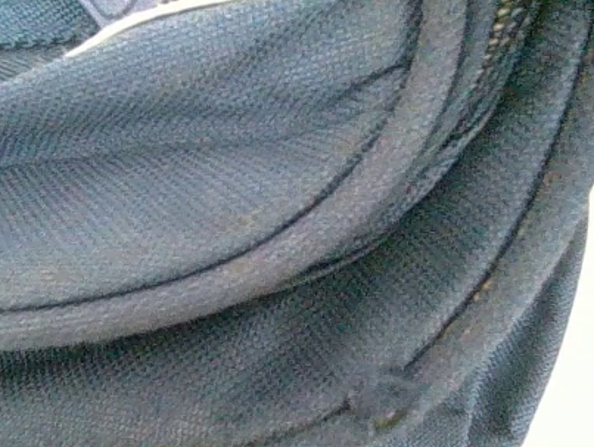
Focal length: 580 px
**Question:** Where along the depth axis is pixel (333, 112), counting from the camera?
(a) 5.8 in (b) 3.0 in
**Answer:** (b)

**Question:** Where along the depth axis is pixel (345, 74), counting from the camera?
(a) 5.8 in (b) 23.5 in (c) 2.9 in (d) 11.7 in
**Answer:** (c)

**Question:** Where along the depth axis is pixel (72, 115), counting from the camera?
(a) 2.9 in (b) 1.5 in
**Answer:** (a)

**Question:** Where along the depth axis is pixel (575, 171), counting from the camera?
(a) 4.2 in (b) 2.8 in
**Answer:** (b)

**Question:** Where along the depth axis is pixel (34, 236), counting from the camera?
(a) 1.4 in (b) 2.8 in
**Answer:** (b)

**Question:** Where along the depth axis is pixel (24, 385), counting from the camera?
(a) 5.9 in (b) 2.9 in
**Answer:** (b)

